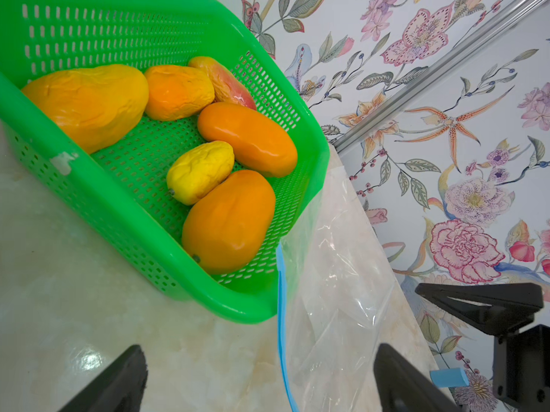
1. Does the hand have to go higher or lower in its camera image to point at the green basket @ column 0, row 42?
up
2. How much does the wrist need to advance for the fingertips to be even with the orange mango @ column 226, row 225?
about 4.8 in
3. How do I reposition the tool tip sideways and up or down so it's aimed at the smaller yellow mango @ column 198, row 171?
left: 2.3 in, up: 0.7 in
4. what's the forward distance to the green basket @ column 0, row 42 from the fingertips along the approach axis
about 4.5 in
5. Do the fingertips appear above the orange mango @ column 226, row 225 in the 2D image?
no
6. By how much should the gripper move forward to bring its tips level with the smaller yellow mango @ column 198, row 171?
about 6.6 in
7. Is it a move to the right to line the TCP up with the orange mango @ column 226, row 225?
no
